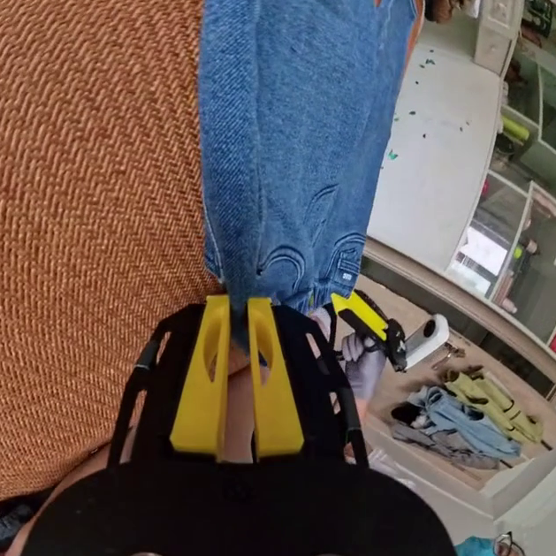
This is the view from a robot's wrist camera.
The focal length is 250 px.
Measured from the camera, the spot at (427, 297) is 1.85 meters away.
Going straight from the spot at (427, 297) to the spot at (423, 292) covers 0.05 meters.
The spot at (418, 155) sits 1.61 meters from the camera.
Measured from the camera, the spot at (423, 292) is 1.87 meters away.
The distance of the spot at (446, 163) from the spot at (418, 155) is about 0.22 meters.
The spot at (462, 293) has a depth from the camera of 1.71 meters.
